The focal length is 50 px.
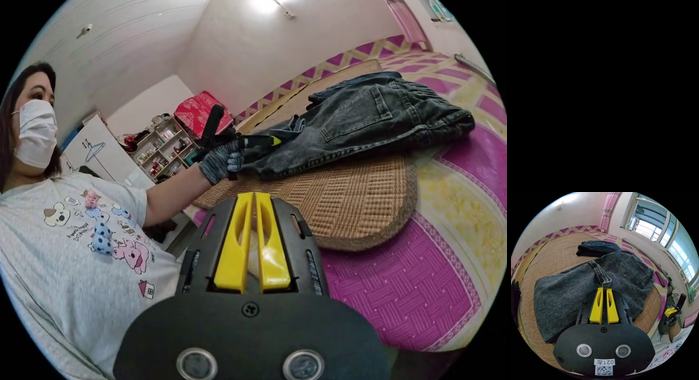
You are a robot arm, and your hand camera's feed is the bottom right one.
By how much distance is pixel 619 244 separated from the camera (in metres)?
0.637

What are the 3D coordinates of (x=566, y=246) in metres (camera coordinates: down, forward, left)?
(-0.378, 0.339, 0.360)

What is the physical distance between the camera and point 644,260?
539 mm

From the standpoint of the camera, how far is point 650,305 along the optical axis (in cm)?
21.5

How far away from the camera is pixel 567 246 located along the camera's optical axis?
338 mm

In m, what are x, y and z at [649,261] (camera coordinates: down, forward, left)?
(-0.387, 0.603, -0.649)

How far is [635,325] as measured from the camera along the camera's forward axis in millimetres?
158

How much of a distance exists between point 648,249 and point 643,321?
1.160m

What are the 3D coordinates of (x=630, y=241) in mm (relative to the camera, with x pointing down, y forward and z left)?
(-959, 846, -504)

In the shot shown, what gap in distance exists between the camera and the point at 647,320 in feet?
0.568

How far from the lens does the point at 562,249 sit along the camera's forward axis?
303 mm

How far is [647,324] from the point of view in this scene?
16.2 centimetres

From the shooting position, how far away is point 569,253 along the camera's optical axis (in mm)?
277
